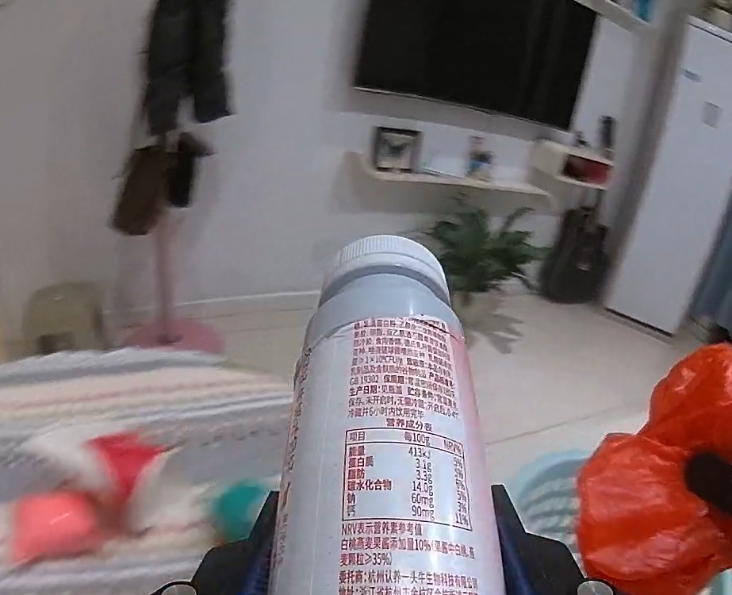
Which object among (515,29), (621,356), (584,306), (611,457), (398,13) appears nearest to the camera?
(611,457)

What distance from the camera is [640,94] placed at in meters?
2.215

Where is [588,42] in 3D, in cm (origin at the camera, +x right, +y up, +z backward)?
(98.8, 122.8, -187.4)

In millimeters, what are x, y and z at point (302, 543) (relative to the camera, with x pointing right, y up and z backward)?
(-12, -44, -81)

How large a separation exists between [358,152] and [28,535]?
1778mm

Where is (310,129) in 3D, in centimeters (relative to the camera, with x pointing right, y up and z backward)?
(-20.6, 62.4, -172.7)

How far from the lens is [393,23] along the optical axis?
62.16 inches

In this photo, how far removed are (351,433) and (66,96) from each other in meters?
1.737

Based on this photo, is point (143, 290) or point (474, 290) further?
point (474, 290)

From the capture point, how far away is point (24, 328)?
1.313 meters

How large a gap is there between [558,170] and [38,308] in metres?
2.129

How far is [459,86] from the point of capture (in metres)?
1.793

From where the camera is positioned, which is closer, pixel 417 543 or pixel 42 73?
pixel 417 543

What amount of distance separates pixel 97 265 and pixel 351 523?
6.062 ft

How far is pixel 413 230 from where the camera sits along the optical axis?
2099 mm

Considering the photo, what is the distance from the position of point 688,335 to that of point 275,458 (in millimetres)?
2918

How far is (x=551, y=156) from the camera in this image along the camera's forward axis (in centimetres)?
207.4

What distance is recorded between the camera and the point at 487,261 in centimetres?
186.3

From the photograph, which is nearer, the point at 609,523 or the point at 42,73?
the point at 609,523

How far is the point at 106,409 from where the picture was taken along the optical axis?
336 millimetres

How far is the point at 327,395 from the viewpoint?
0.108m

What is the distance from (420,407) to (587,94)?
2499mm

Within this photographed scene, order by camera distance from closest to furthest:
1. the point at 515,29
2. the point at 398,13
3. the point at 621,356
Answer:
1. the point at 398,13
2. the point at 515,29
3. the point at 621,356
